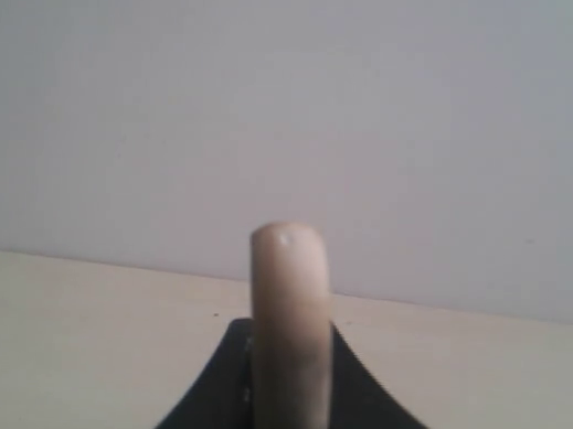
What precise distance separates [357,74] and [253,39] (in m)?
0.09

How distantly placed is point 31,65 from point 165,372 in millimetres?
267

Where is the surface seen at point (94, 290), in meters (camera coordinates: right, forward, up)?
(-0.166, 0.469, -0.066)

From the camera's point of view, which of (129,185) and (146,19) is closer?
(146,19)

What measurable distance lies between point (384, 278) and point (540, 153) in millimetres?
171

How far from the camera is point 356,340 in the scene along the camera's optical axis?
460mm

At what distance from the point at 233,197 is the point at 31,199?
0.18m

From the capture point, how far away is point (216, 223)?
1.615 feet

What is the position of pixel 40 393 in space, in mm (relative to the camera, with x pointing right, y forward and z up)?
(-159, 351, -115)

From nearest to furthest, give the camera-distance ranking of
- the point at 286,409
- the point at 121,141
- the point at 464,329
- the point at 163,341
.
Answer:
1. the point at 286,409
2. the point at 163,341
3. the point at 121,141
4. the point at 464,329

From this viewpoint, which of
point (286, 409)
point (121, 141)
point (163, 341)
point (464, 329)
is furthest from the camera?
point (464, 329)

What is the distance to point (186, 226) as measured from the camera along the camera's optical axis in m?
0.49

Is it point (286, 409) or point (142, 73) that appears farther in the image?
point (142, 73)

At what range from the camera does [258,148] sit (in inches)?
18.24

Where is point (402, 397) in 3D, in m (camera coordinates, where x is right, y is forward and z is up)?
(0.084, 0.402, -0.133)

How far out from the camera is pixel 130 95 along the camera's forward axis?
44.6 cm

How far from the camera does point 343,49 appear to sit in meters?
0.43

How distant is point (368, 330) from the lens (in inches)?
18.75

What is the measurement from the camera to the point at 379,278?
51.5cm

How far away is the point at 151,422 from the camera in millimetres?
342

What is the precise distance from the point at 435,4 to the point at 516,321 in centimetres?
30.2

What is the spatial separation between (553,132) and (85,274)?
0.42 m
